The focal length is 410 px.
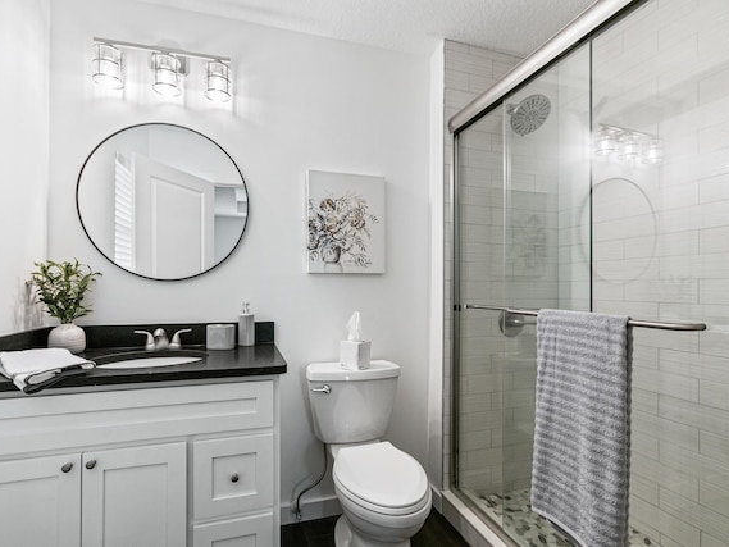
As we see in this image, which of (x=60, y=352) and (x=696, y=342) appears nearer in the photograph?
(x=696, y=342)

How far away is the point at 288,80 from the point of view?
6.65ft

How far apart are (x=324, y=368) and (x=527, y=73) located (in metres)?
1.48

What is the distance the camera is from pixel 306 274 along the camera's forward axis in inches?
80.3

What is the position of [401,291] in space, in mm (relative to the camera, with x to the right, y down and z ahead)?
(198, 96, 2204)

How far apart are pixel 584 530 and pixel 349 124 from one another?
191cm

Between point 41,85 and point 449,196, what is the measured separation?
187 centimetres

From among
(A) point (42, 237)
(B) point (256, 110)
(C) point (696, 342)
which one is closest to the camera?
(C) point (696, 342)

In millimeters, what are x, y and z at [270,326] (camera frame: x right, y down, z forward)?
(-453, 253, 1954)

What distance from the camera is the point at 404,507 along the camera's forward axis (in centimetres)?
134

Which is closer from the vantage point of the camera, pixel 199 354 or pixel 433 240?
pixel 199 354

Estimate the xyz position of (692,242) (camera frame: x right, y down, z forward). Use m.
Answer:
(0.83, -0.08, 1.07)

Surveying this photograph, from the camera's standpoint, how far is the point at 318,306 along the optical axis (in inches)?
80.9

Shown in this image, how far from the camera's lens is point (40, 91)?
1.63 m

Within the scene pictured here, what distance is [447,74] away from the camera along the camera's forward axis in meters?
2.15

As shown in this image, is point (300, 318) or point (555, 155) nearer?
point (555, 155)

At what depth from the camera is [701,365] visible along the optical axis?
3.51ft

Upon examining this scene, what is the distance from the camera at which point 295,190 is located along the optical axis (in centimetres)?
203

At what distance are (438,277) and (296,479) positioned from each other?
4.04 ft

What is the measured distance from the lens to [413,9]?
189 centimetres

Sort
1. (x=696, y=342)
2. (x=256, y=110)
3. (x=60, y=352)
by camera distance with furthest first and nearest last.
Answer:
(x=256, y=110) > (x=60, y=352) > (x=696, y=342)

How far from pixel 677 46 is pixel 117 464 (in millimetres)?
2035

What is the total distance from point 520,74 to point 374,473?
1.62 metres
